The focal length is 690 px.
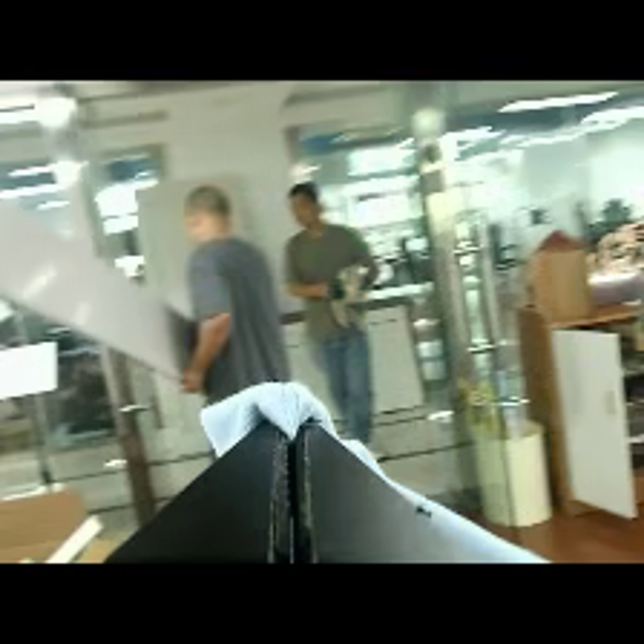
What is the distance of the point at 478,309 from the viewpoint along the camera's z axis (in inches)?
93.07

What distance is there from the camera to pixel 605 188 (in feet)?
8.017

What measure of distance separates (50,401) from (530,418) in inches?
62.24

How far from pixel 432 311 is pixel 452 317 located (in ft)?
0.236

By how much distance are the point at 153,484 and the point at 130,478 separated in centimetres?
7.5

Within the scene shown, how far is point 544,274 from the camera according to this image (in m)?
2.228

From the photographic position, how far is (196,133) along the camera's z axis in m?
2.248

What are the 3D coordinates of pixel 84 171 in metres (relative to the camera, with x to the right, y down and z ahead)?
(-0.682, -0.515, 2.192)

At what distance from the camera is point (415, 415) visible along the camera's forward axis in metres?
2.365

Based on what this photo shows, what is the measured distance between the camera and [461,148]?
2376 mm

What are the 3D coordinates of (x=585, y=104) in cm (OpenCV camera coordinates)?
(101.8, -81.6, 246.6)

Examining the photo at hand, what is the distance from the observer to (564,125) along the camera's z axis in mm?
2448

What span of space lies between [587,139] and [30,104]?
1.891 m

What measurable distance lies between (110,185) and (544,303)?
144.4 cm

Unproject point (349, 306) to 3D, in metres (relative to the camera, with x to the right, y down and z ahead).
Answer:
(0.166, -0.090, 2.315)

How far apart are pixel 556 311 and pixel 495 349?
239 mm

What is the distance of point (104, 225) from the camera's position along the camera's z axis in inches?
86.40

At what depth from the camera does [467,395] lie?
2.378 m
